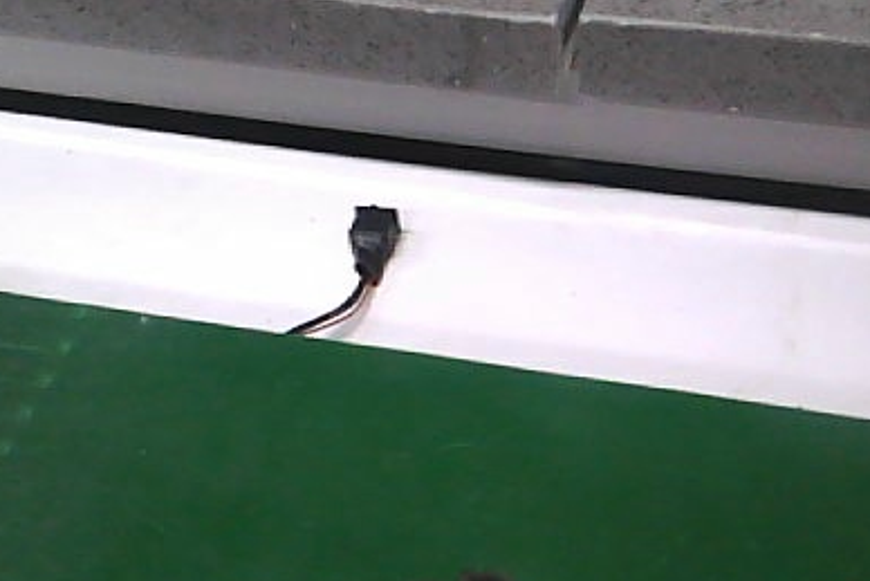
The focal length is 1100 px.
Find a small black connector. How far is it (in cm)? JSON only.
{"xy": [377, 225], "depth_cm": 50.6}
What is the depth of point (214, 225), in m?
0.542
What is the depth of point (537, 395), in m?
0.366
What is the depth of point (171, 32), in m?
0.528
